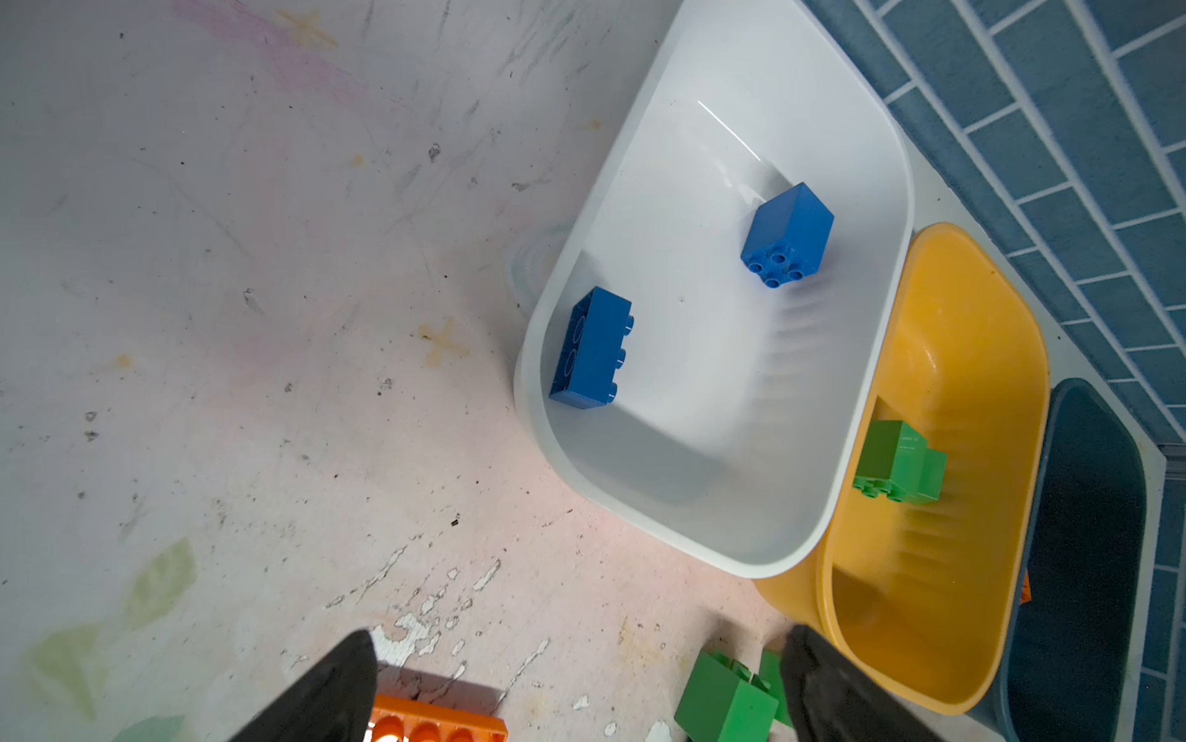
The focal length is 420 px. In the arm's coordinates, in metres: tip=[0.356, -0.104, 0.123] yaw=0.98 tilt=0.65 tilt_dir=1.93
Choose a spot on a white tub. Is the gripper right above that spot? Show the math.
White tub: pixel (714, 452)
Going straight down, the gripper lands at: (479, 527)
Gap right in the image ≈ 0.134 m
Gap up in the image ≈ 0.028 m
Image right, in the arm's axes = (cos(yaw), sin(yaw)) = (cos(0.98), sin(0.98)) = (0.557, 0.830)
Image up, in the arm's axes = (-sin(yaw), cos(yaw)) = (-0.830, 0.557)
Move = gap right × image right + gap up × image up = 0.134 × (0.557, 0.830) + 0.028 × (-0.830, 0.557) = (0.051, 0.127) m
Target = tip + move = (0.356, -0.104) + (0.051, 0.127) = (0.407, 0.023) m
Distance to move = √(0.051² + 0.127²) = 0.137 m
Lined up (within 0.02 m)? 0.137 ≥ 0.02, so no
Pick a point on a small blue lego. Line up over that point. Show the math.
Small blue lego: pixel (792, 220)
Going straight down, the gripper lands at: (479, 527)
Gap right in the image ≈ 0.166 m
Gap up in the image ≈ 0.151 m
Image right, in the arm's axes = (cos(yaw), sin(yaw)) = (cos(0.98), sin(0.98)) = (0.557, 0.830)
Image up, in the arm's axes = (-sin(yaw), cos(yaw)) = (-0.830, 0.557)
Move = gap right × image right + gap up × image up = 0.166 × (0.557, 0.830) + 0.151 × (-0.830, 0.557) = (-0.033, 0.222) m
Target = tip + move = (0.356, -0.104) + (-0.033, 0.222) = (0.323, 0.118) m
Distance to move = √((-0.033)² + 0.222²) = 0.224 m
Lined up before moving (within 0.02 m)? 0.224 ≥ 0.02, so no
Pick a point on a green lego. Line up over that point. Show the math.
Green lego: pixel (899, 467)
Going straight down, the gripper lands at: (479, 527)
Gap right in the image ≈ 0.251 m
Gap up in the image ≈ 0.018 m
Image right, in the arm's axes = (cos(yaw), sin(yaw)) = (cos(0.98), sin(0.98)) = (0.557, 0.830)
Image up, in the arm's axes = (-sin(yaw), cos(yaw)) = (-0.830, 0.557)
Move = gap right × image right + gap up × image up = 0.251 × (0.557, 0.830) + 0.018 × (-0.830, 0.557) = (0.125, 0.218) m
Target = tip + move = (0.356, -0.104) + (0.125, 0.218) = (0.481, 0.114) m
Distance to move = √(0.125² + 0.218²) = 0.251 m
Lined up before moving (within 0.02 m)? 0.251 ≥ 0.02, so no
